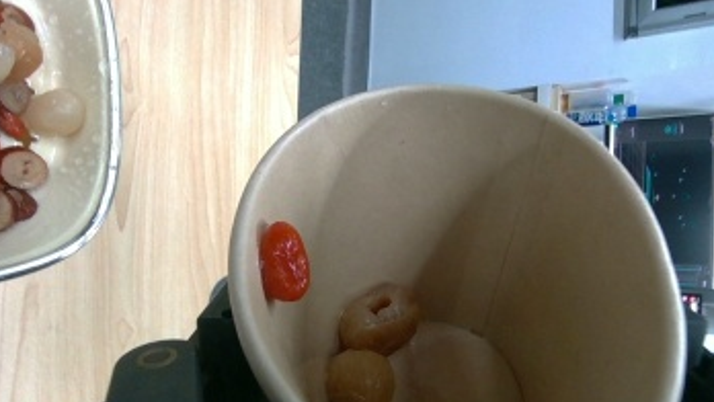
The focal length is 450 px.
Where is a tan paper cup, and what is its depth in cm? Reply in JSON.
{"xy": [448, 193], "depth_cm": 12.0}
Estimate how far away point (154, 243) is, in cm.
33.4
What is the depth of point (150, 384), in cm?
6.1
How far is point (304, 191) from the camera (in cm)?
9.1
